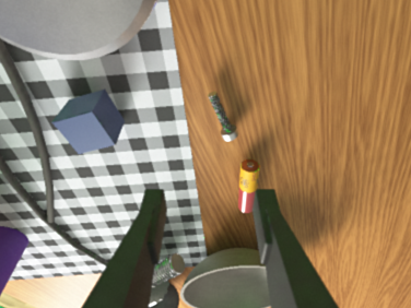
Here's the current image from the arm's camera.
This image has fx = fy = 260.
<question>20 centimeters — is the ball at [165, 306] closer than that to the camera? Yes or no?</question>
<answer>No.</answer>
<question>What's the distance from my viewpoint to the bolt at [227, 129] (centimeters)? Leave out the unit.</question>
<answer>17</answer>
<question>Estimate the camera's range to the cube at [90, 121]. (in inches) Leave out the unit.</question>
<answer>5</answer>
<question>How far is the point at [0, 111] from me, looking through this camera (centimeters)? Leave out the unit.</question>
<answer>16</answer>
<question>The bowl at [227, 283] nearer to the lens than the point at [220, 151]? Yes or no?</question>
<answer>No.</answer>
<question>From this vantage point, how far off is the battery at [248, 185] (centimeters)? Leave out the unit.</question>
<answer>20</answer>
